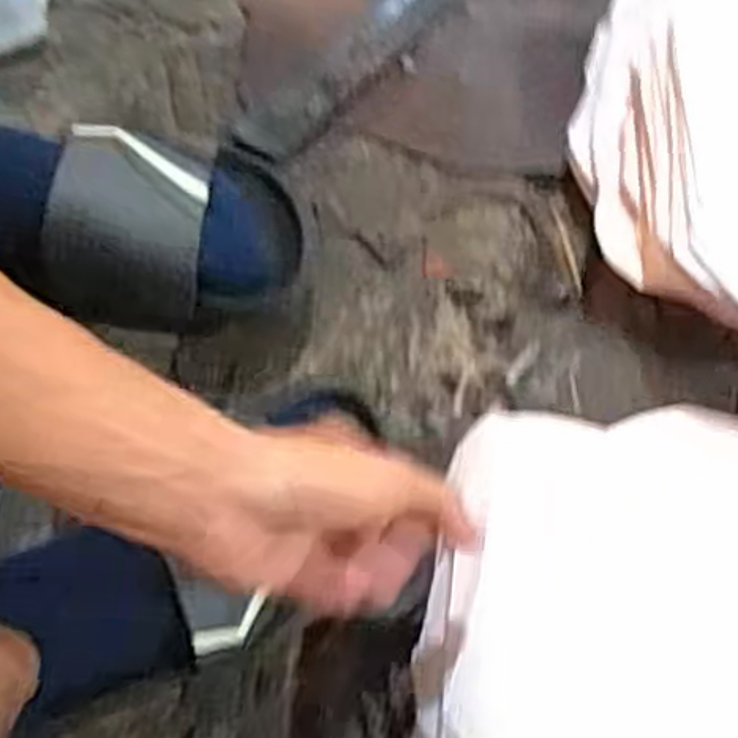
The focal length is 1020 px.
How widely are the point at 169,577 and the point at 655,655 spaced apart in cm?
24.2

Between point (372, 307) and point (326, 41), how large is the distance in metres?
0.171

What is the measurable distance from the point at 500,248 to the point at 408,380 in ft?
0.308

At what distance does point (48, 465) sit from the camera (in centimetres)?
39.1

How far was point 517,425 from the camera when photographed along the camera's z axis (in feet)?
1.708

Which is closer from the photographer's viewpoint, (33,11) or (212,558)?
(212,558)

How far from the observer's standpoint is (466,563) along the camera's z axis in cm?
51.7

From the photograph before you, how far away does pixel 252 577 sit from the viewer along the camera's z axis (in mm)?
426

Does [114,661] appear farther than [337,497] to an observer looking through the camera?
Yes

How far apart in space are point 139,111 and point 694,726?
0.472m

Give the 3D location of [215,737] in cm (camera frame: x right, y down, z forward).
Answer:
(-7.8, 19.5, 57.6)

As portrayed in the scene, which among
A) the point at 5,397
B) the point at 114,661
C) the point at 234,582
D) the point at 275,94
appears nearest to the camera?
the point at 5,397

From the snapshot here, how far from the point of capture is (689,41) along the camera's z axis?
0.557 metres

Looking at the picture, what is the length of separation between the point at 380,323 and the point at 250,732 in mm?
232

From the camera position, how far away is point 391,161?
612 mm

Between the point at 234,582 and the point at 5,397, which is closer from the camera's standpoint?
the point at 5,397

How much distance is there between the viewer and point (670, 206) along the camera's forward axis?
52.5cm

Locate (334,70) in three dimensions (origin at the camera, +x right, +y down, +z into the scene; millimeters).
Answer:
(-20, -183, 625)

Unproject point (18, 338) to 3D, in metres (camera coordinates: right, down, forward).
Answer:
(-0.123, -0.012, 0.391)

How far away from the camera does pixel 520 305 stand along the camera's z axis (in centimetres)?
59.3

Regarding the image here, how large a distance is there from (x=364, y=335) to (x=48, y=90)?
251mm

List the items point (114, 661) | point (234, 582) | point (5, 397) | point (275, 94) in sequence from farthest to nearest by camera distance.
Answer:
point (275, 94) → point (114, 661) → point (234, 582) → point (5, 397)

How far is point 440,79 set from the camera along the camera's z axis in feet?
2.027
